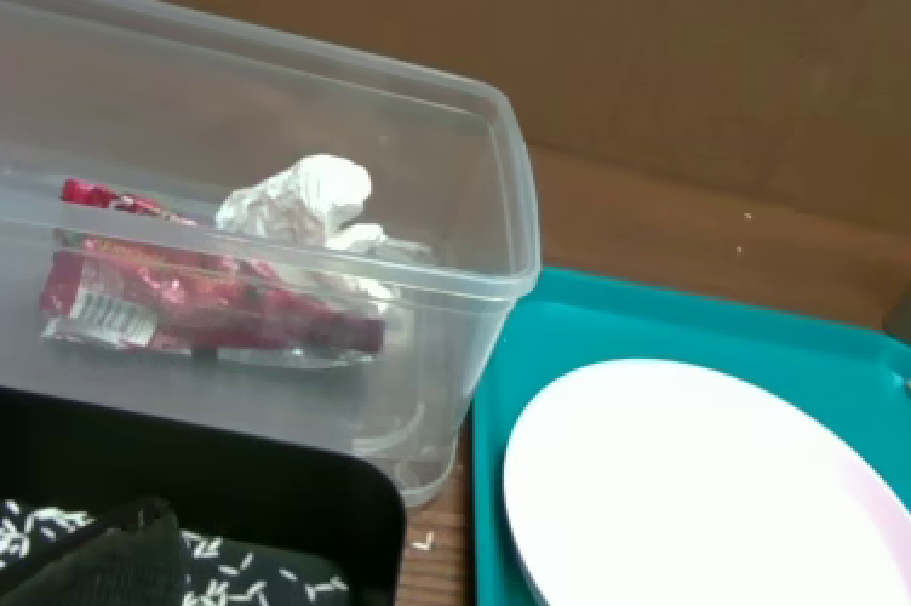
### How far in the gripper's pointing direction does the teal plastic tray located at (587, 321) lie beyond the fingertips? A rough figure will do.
31 cm.

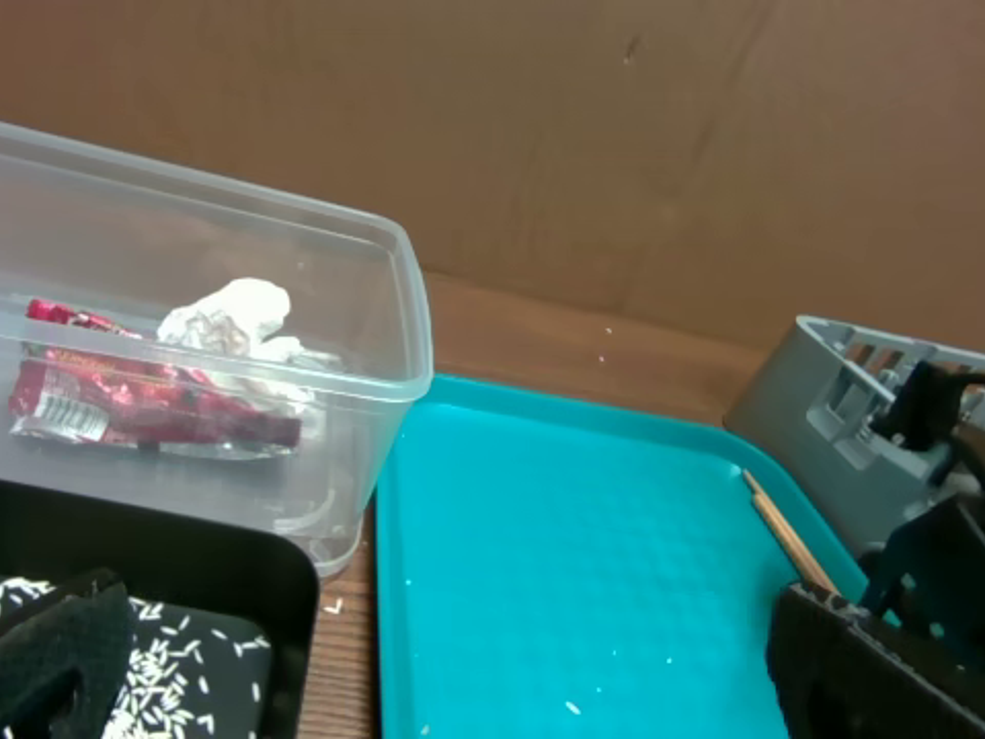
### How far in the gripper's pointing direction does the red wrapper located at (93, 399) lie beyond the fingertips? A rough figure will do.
13 cm.

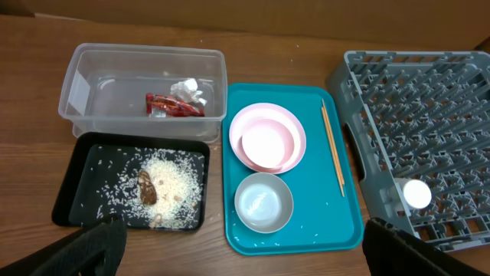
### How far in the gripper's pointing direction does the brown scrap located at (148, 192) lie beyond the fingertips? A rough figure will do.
32 cm.

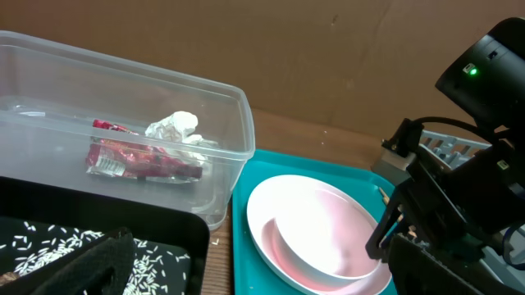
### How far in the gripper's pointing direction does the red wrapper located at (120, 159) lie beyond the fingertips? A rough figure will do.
14 cm.

